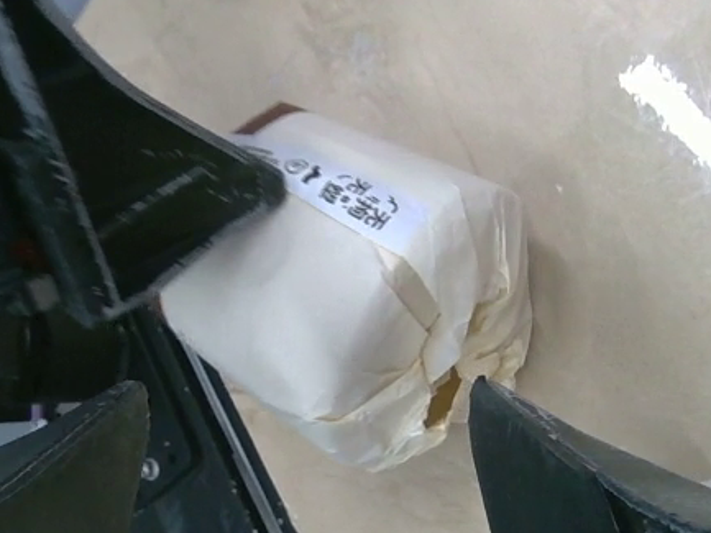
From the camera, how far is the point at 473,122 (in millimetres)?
305

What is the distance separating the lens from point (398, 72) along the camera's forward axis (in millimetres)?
331

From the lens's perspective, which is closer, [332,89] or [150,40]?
[332,89]

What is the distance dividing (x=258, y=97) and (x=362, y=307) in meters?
0.223

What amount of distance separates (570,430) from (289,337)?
4.49 inches

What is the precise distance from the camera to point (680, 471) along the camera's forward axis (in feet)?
0.787

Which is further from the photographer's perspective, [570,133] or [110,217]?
[570,133]

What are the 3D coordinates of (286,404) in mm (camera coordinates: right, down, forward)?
(-23, 46, 211)

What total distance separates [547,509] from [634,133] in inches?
8.17

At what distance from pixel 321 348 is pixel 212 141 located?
0.236 feet

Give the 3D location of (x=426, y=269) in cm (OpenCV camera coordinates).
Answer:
(2.1, 0.1, 20.1)

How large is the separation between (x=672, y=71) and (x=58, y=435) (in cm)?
25.6

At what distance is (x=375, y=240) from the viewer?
0.202 m

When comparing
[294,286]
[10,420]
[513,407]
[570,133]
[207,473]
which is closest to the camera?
[513,407]

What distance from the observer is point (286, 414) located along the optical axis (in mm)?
214

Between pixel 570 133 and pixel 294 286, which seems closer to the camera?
pixel 294 286

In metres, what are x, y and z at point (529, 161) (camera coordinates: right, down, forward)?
(0.075, -0.045, 0.288)

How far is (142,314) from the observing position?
15.67 inches

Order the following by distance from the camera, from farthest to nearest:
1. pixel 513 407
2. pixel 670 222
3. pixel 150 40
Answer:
pixel 150 40, pixel 670 222, pixel 513 407

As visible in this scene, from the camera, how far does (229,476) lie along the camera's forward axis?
0.350m

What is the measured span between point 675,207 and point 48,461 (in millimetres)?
239

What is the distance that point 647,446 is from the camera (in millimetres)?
247

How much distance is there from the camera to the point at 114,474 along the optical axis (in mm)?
118
